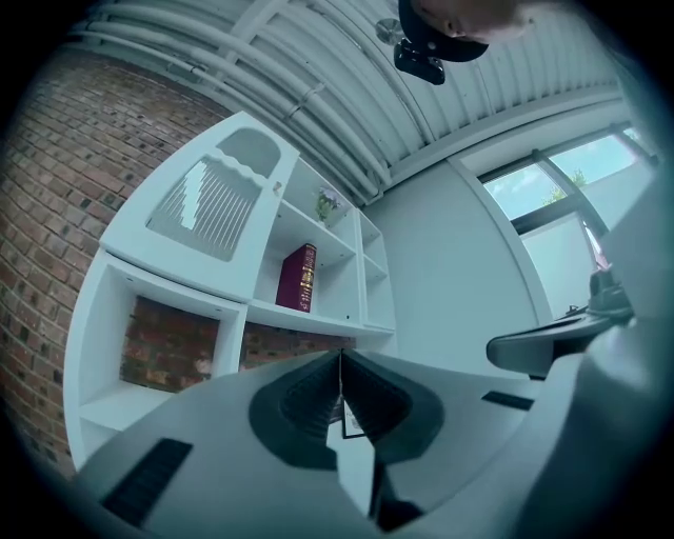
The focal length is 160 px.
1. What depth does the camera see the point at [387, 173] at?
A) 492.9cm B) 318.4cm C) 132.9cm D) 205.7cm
C
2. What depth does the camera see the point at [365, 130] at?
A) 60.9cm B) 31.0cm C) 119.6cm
C
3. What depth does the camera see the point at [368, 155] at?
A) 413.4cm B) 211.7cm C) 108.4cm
C
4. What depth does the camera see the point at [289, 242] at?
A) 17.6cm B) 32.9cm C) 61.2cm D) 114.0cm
C
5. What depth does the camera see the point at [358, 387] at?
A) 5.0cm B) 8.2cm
B
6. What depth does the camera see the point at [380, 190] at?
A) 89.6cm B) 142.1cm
B
